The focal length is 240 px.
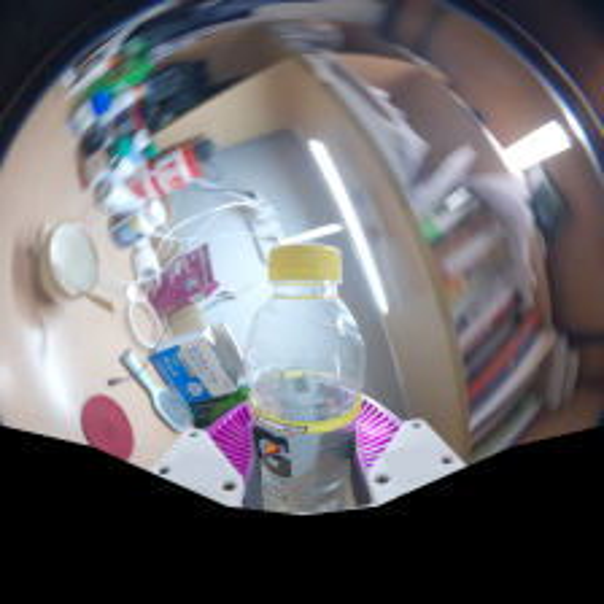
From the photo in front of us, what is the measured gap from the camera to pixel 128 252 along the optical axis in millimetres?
381

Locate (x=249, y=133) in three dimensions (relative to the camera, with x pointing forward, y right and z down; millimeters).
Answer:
(507, -146, -453)

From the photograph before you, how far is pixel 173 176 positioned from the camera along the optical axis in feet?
1.372

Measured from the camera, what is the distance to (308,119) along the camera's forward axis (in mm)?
397

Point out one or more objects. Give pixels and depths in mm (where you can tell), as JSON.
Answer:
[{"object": "bottle", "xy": [300, 365], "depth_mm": 84}, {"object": "white cup", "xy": [68, 257]}, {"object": "table", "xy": [109, 338], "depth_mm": 263}]

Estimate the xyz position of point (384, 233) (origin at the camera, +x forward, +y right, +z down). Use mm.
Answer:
(336, 123, -103)

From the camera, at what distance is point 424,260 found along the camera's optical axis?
273mm

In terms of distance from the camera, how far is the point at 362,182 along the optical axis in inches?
12.74

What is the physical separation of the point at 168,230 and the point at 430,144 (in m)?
0.765

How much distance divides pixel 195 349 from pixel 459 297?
0.451m

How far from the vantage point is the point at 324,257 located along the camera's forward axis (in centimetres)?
9.0

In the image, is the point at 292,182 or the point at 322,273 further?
the point at 292,182

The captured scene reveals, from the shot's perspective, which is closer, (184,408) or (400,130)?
(400,130)

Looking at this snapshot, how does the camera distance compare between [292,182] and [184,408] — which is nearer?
[184,408]

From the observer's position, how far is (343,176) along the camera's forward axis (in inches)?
14.43

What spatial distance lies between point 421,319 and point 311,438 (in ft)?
1.012

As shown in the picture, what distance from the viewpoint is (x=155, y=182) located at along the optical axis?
1.317 feet

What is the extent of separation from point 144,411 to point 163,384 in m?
0.091
